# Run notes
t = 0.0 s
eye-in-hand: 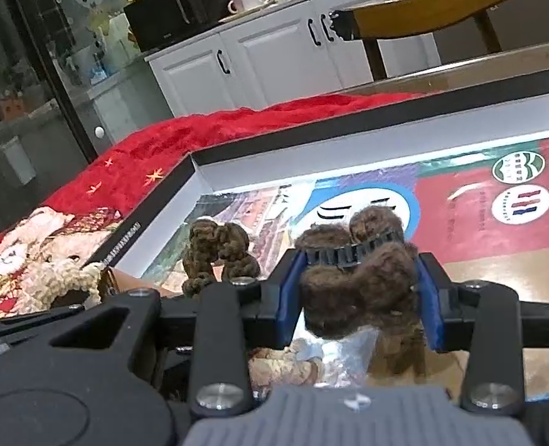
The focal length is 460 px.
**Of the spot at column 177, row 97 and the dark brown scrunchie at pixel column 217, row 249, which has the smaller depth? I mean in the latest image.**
dark brown scrunchie at pixel column 217, row 249

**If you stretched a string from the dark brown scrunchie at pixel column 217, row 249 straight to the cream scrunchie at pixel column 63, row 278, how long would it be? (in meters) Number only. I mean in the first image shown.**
0.120

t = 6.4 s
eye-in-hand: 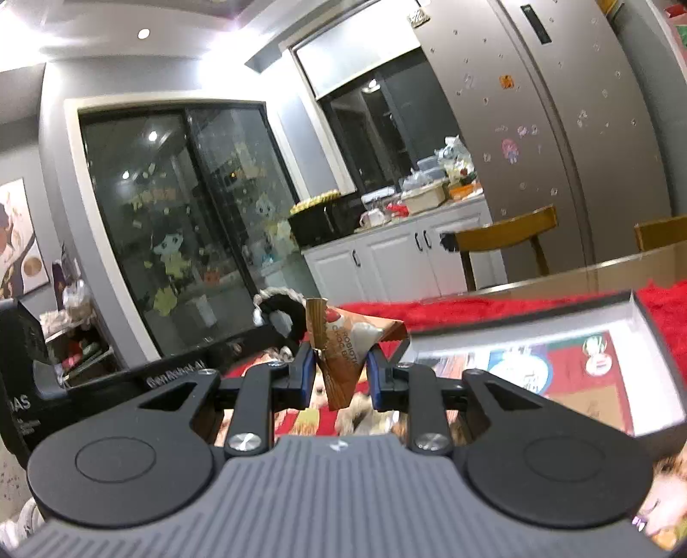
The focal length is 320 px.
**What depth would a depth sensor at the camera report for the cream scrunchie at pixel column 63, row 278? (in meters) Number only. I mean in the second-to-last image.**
0.266

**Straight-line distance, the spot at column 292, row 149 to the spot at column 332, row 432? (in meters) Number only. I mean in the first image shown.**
0.294

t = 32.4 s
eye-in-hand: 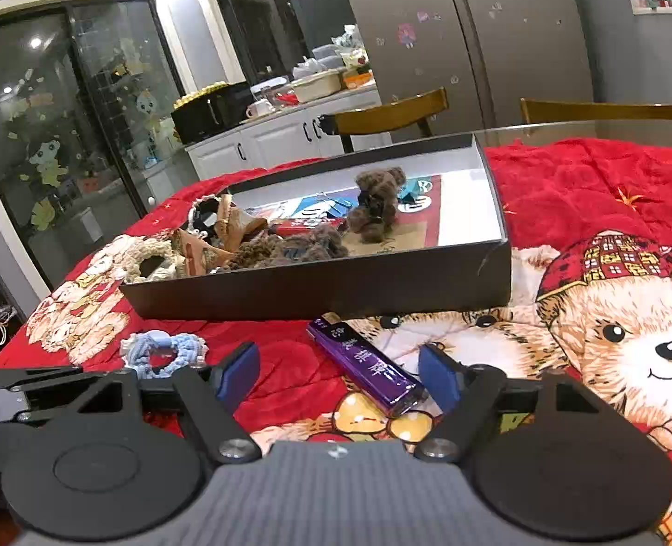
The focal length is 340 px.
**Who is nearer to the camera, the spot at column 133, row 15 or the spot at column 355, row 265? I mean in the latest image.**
spot at column 355, row 265

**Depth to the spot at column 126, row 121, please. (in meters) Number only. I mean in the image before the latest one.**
1.439

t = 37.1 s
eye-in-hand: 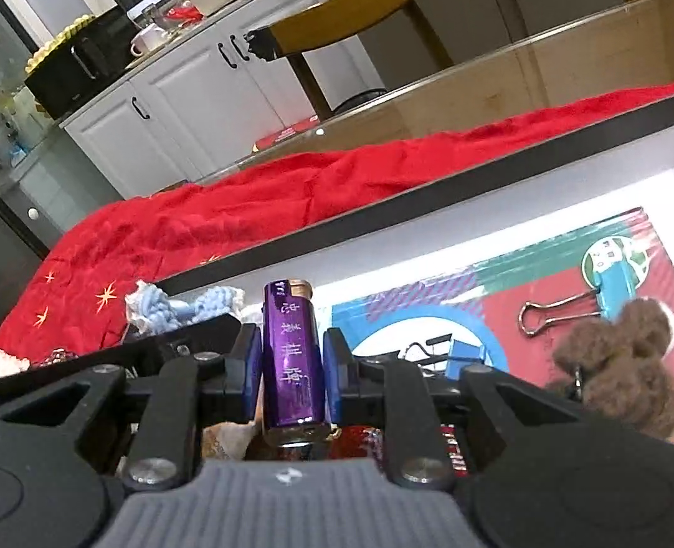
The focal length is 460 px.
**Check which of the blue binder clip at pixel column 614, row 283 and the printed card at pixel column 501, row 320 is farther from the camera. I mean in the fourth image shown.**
printed card

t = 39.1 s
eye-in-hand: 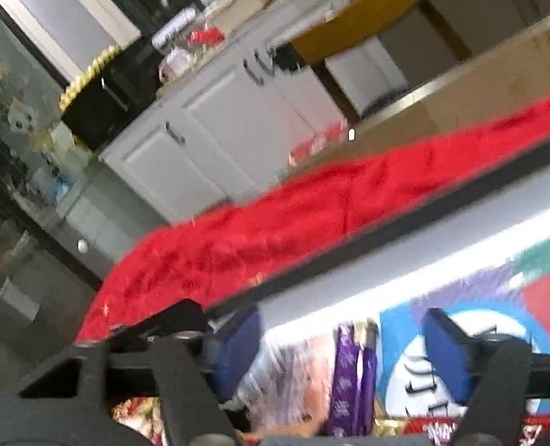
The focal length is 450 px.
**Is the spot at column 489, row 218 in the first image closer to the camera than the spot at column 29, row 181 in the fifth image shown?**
yes

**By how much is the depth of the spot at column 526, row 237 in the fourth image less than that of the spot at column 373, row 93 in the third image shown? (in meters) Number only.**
1.380

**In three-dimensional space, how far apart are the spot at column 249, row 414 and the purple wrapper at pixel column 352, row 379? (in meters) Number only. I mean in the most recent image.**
0.073

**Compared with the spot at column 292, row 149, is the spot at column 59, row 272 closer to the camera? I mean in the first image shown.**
yes

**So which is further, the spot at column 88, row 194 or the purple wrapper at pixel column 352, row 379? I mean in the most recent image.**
spot at column 88, row 194

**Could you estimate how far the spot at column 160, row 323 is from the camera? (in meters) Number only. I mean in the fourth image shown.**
0.190

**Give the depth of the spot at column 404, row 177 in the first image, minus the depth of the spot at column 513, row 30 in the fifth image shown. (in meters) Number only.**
-0.781

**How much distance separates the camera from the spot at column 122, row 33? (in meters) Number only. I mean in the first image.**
2.161

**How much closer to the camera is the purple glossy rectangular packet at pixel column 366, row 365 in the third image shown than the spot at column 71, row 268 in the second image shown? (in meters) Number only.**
1.019

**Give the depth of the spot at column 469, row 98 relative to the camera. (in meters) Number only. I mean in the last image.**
0.339

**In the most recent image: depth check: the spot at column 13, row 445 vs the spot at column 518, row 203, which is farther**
spot at column 518, row 203

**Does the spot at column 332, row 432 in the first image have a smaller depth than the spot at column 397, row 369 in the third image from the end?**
yes

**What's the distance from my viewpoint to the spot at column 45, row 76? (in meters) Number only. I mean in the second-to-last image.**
1.576

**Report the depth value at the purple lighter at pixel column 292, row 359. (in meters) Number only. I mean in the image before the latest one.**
0.121

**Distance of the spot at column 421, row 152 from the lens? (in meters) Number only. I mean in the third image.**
0.341

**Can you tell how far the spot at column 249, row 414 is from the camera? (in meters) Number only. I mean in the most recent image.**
0.244

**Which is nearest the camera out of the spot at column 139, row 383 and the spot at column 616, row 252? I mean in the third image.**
spot at column 139, row 383

